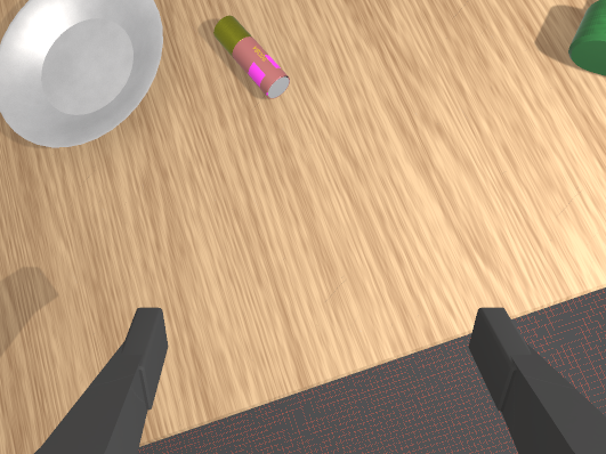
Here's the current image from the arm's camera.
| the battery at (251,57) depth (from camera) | 36.2 centimeters. |
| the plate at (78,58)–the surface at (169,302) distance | 22.5 centimeters. |
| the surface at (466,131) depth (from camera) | 34.3 centimeters. |
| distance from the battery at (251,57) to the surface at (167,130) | 8.7 centimeters. |
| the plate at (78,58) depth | 41.3 centimeters. |
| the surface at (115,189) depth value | 38.4 centimeters. |
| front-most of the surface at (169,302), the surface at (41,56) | The surface at (169,302). |
